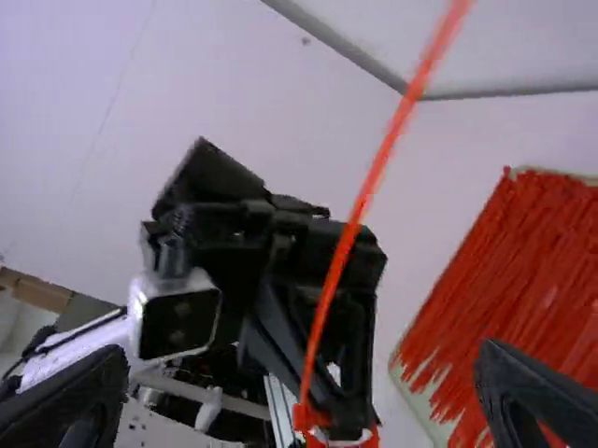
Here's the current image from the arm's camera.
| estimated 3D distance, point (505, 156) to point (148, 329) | 22.6 inches |
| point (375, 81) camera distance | 34.1 inches |
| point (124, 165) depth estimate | 31.4 inches |
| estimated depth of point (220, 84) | 31.2 inches |
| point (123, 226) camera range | 32.8 inches |
